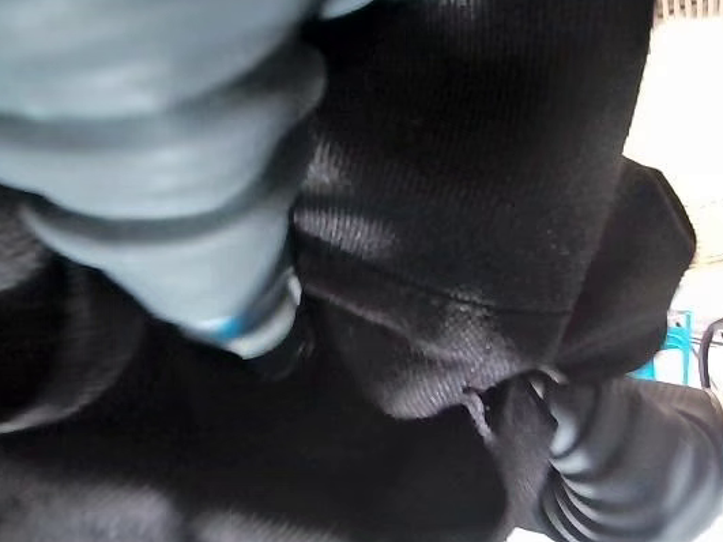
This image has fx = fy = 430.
> At what distance from the camera does pixel (179,245) appear in cm? Use a full sentence.
Pixel (179,245) has a depth from the camera of 6.1cm.
> Depth of pixel (715,411) from the viewer in cm? Use a full sentence.
The distance from the camera to pixel (715,411) is 16.6cm.
> From where this photo was taken, how far away is pixel (556,85) in cm? Use a full sentence.
The photo places pixel (556,85) at a depth of 6.2cm.
> What's the depth of pixel (187,215) in this frame in cm? Use a full sentence.
The camera sees pixel (187,215) at a depth of 5.8cm.
> Looking at this photo, what's the depth of pixel (508,70) in cm? Use a full sentence.
The depth at pixel (508,70) is 6.1cm.
> depth from camera for pixel (307,146)
In cm, please. Use a full sentence.
The distance from the camera to pixel (307,146) comes out to 6.6cm.
